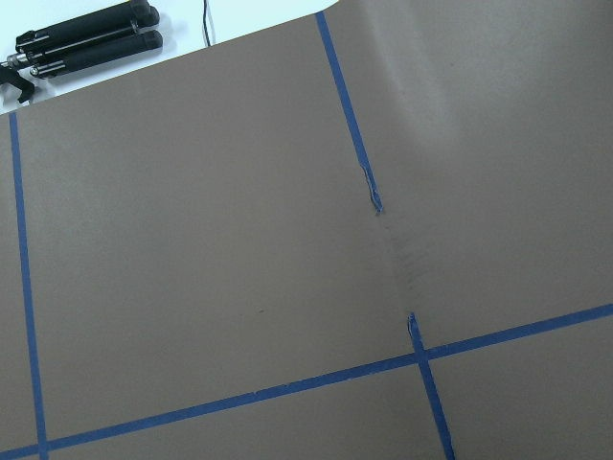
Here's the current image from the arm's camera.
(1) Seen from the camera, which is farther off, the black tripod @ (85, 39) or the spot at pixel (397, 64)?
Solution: black tripod @ (85, 39)
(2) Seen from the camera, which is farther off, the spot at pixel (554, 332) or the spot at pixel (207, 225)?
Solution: spot at pixel (207, 225)
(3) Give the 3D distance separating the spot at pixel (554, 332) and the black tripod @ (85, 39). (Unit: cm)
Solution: 71.4
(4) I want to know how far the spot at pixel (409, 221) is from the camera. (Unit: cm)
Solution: 45.6
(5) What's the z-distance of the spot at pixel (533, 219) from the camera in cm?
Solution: 43.7
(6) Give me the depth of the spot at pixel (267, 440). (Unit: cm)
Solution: 43.3
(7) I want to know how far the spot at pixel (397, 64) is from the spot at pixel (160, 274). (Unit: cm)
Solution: 34.8
